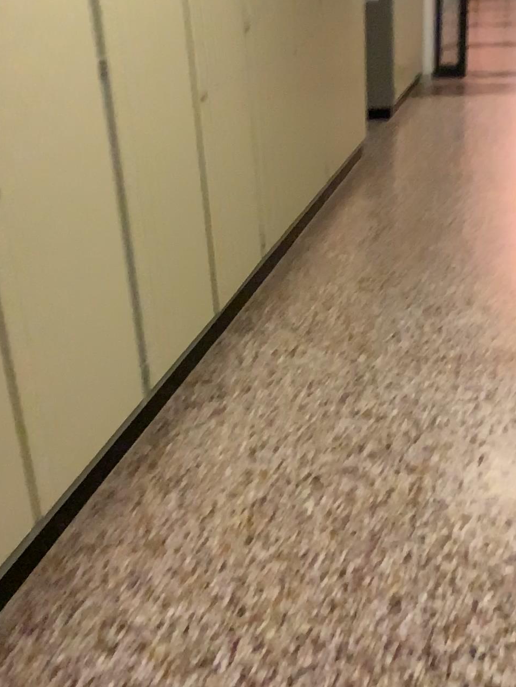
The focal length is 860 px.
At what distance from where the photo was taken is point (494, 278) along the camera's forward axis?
3.88m

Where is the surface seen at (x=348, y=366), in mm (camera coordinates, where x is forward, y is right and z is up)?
(3146, 330, -85)

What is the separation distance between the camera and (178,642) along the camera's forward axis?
1.98 m

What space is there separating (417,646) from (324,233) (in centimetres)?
301

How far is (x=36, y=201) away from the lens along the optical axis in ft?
6.72

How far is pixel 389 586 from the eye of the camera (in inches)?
82.4

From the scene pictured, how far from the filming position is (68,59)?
84.5 inches

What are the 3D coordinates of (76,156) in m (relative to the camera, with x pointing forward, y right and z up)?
(2.22, -0.47, 0.48)

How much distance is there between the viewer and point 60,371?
2.21m

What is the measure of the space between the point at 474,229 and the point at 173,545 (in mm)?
2830

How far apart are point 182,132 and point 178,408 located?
93 cm

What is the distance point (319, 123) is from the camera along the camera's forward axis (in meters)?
4.70

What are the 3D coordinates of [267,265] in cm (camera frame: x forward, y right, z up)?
(413, 5, 37)

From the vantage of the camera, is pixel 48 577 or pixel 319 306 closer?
pixel 48 577

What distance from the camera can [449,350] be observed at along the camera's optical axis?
3.23 meters

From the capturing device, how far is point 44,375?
2.14 metres

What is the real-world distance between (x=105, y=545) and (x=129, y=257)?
812 millimetres

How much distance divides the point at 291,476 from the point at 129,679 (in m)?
0.80

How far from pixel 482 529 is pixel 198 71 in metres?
1.78
